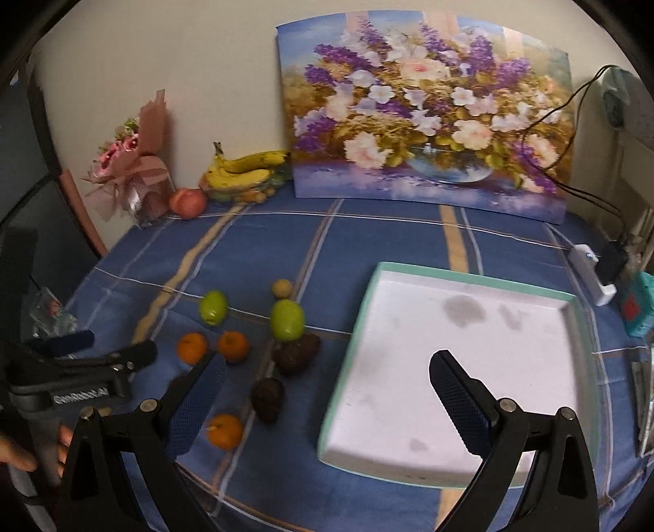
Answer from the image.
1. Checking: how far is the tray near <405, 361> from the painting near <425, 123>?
0.390 meters
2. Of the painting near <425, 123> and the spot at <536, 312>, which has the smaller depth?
the spot at <536, 312>
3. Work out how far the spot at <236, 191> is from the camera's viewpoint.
0.513 meters
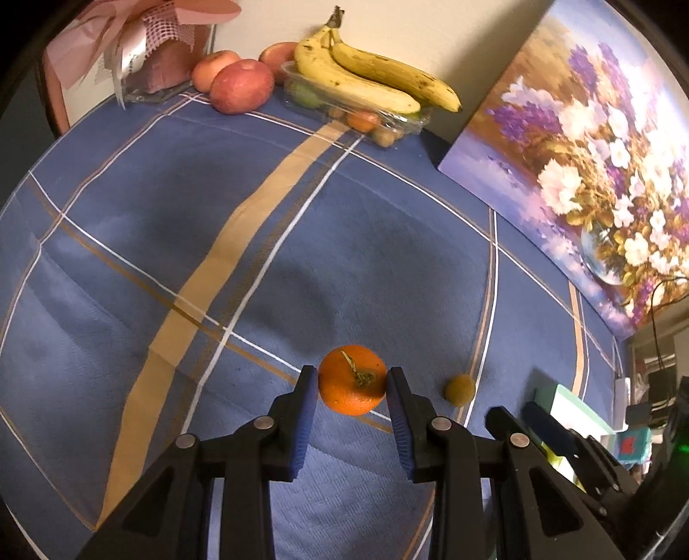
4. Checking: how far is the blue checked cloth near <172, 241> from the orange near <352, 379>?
0.166 meters
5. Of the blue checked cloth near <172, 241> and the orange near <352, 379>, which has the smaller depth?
the orange
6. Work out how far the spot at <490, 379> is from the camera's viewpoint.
0.213 meters
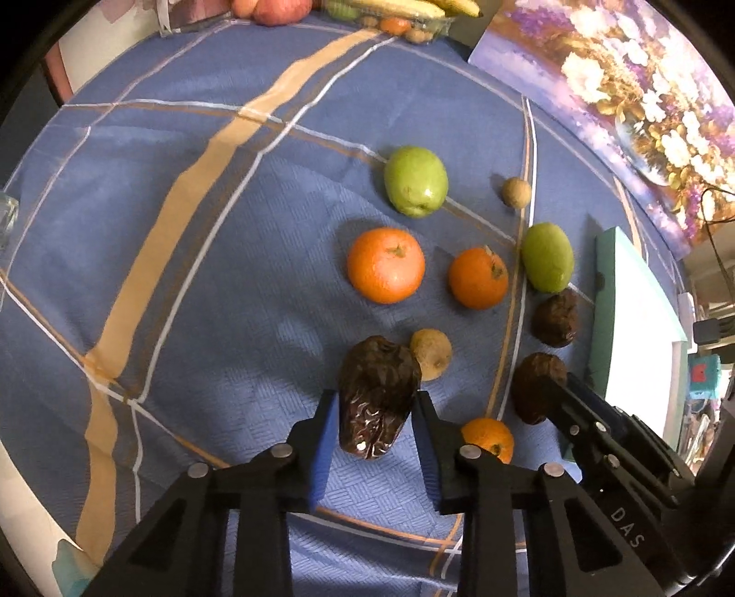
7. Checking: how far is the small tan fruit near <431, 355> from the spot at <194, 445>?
0.143 meters
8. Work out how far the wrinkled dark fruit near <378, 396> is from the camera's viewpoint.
0.123 meters
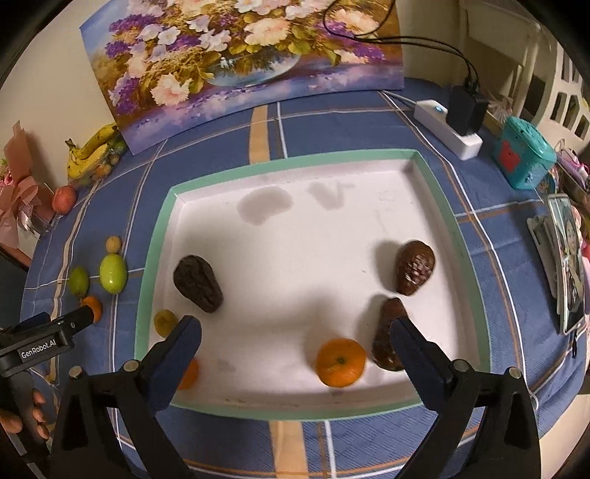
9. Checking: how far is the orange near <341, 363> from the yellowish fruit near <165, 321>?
0.153 meters
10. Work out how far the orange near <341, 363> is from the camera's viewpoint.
0.132 meters
